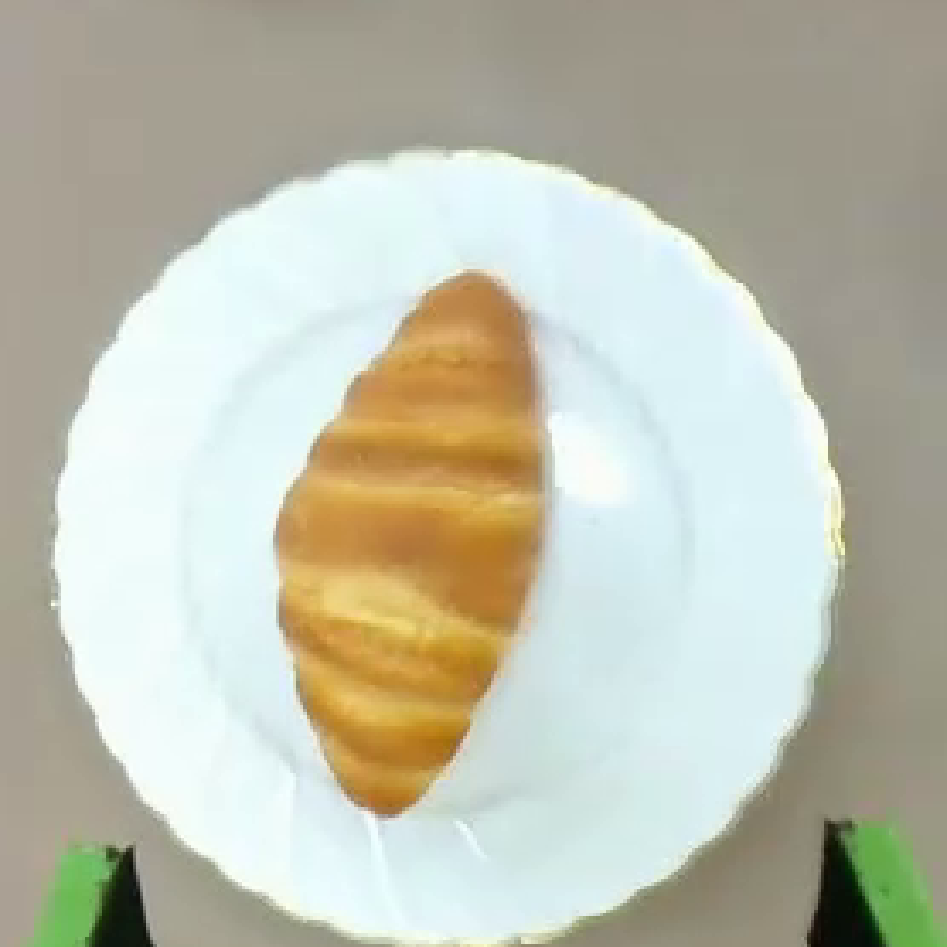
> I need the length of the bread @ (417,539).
~12.5 centimeters.
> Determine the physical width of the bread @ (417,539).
~6.7 centimeters.
